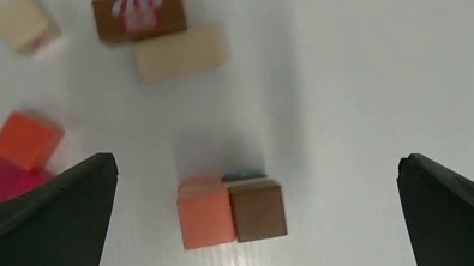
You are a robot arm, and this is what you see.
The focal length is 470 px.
If the dark brown block located at (255, 199) should be pushed away from the red-orange cube located at (29, 139), do the fingers go on its right or left side in the camera image? left
Which is horizontally closer to the image's right edge, the dark brown block located at (255, 199) or the red-orange cube located at (29, 139)? the dark brown block
